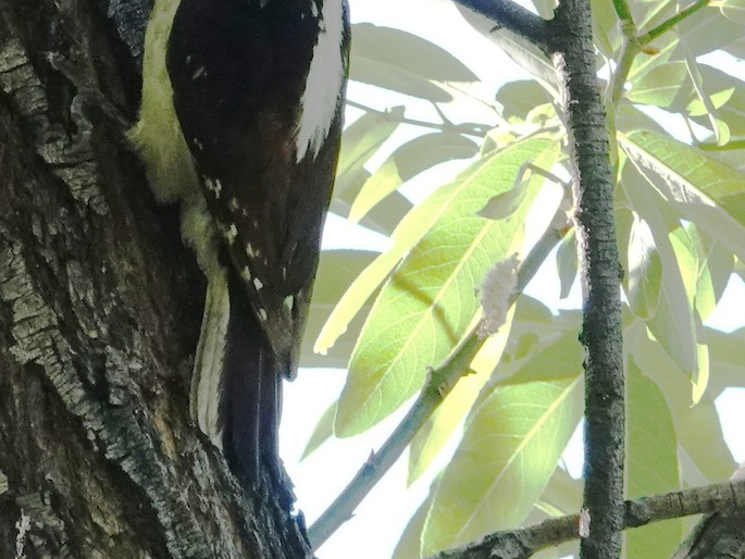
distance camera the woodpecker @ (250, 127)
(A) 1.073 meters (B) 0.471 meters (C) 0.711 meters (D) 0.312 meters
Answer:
C
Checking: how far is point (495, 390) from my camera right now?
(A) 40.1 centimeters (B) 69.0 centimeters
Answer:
B
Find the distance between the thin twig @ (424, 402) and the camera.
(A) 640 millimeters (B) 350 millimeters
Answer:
A
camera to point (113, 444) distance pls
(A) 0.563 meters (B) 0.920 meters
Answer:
A
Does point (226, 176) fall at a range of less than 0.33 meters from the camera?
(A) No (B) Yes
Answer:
A
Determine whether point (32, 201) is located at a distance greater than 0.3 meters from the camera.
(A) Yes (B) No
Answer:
A
